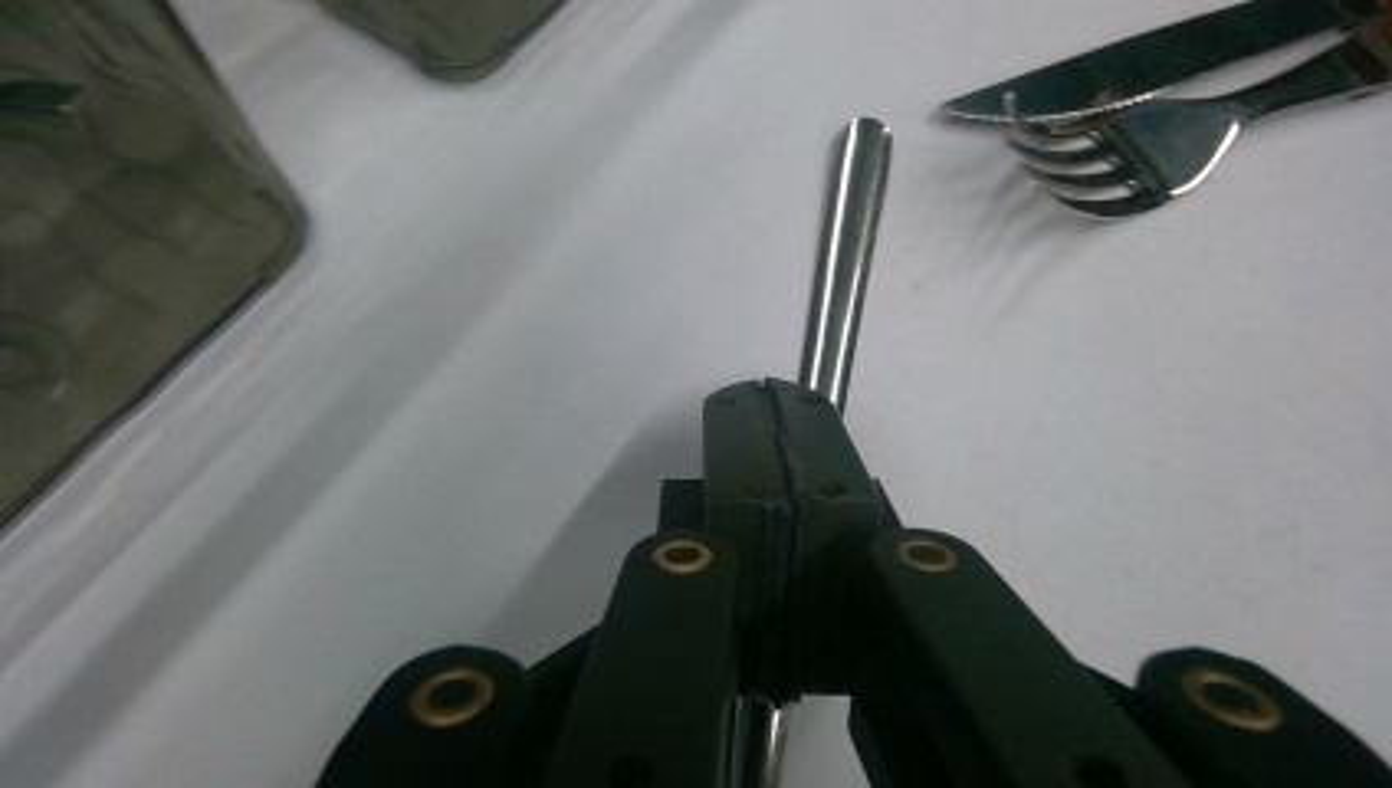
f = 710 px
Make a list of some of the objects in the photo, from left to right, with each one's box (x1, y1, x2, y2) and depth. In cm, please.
- gray translucent plastic container: [0, 0, 305, 525]; 9.1 cm
- serrated table knife: [942, 0, 1392, 125]; 14.5 cm
- metal fork: [1008, 16, 1392, 217]; 13.8 cm

